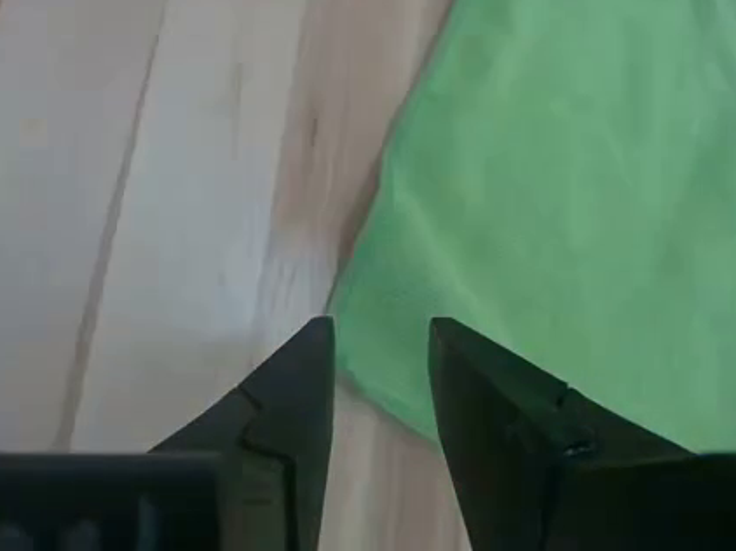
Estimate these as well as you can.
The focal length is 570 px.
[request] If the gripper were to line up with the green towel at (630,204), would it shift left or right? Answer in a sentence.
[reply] Pretty sure it's right.
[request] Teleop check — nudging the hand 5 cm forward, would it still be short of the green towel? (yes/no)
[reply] yes
